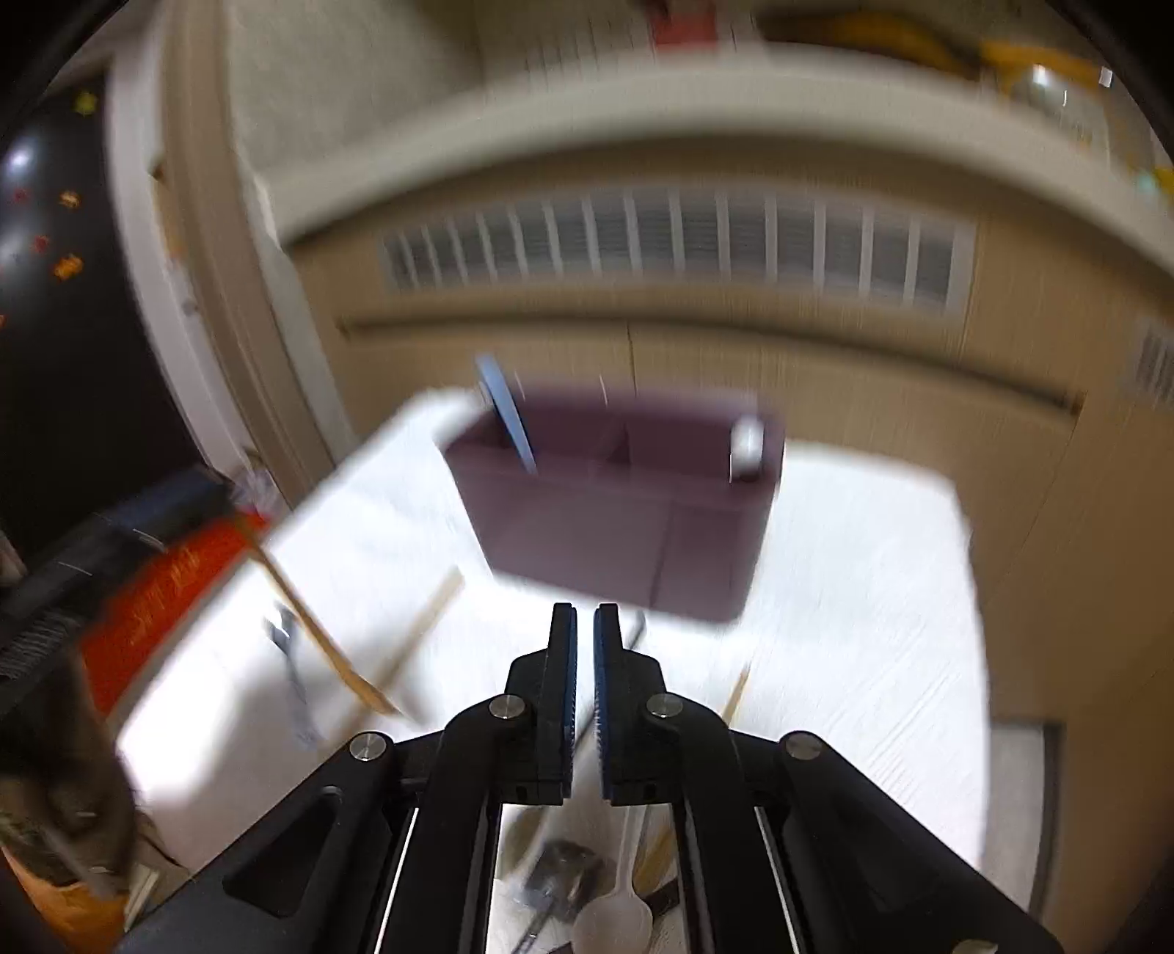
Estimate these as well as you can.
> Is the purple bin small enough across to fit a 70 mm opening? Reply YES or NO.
NO
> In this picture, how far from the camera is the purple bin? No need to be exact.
~226 mm
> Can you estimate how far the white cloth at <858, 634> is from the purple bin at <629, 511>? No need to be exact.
~168 mm
